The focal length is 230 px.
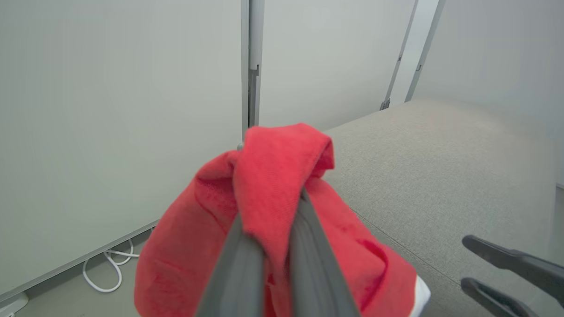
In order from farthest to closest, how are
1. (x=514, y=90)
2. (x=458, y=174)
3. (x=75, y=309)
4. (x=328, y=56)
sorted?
1. (x=514, y=90)
2. (x=328, y=56)
3. (x=75, y=309)
4. (x=458, y=174)

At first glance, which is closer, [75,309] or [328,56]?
[75,309]

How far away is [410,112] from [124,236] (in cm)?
101.9

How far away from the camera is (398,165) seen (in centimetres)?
50.7

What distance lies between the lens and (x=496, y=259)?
0.150 metres

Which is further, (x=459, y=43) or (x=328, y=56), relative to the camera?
(x=459, y=43)

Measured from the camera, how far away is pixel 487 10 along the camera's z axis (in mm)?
945

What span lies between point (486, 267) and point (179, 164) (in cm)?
70.5

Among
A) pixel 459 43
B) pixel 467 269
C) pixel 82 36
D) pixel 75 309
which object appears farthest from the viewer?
pixel 459 43

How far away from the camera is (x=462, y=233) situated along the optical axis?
14.29 inches

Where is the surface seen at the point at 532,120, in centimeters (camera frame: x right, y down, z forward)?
(111.4, -16.6, 94.5)

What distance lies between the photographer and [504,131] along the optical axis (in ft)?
2.468

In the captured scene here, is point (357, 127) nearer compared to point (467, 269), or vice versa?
point (467, 269)

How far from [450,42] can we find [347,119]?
63.3 centimetres

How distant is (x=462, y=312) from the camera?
30.7cm

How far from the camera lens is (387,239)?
1.253 ft

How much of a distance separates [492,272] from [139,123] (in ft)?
2.390

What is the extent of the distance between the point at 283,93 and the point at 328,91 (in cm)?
27.9

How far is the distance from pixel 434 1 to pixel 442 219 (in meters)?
1.230

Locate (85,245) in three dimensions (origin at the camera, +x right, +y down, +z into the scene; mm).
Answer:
(-507, 225, 573)

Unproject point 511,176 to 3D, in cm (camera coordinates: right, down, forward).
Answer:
(53.6, 4.2, 50.8)

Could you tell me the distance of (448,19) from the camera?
1.063 metres

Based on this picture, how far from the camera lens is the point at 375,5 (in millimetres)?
945
